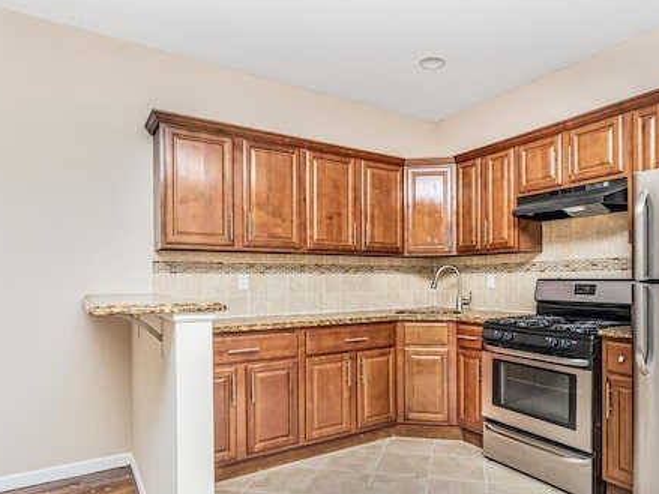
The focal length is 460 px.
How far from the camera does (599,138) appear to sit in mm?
2702

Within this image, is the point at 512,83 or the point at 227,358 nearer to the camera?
the point at 227,358

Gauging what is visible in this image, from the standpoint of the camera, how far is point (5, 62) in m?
2.96

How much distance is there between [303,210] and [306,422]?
4.85 feet

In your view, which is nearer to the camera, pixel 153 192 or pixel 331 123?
pixel 153 192

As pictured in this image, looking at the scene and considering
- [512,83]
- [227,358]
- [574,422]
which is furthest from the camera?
[512,83]

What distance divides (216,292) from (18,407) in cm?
128

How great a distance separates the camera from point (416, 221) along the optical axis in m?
3.90

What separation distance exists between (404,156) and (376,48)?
135 cm

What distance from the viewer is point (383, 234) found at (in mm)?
3814

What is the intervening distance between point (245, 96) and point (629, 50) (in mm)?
2660

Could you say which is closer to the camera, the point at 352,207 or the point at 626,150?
the point at 626,150

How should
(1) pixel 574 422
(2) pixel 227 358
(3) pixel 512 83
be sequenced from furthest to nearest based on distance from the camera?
1. (3) pixel 512 83
2. (2) pixel 227 358
3. (1) pixel 574 422

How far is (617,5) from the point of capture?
8.16ft

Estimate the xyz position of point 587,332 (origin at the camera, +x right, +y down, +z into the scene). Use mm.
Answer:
(1398, 462, 2332)

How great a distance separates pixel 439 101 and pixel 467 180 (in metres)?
0.78

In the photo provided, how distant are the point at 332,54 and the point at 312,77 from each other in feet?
1.29

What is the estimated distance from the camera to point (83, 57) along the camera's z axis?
314 centimetres

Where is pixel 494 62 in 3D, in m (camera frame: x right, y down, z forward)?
(1.18, -1.30, 3.25)

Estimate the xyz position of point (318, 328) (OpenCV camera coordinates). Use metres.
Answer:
(-0.06, 0.55, 3.14)

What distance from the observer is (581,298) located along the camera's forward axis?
2.89 meters

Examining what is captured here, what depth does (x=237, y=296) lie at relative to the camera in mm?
3509

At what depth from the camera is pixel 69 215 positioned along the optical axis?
9.93ft
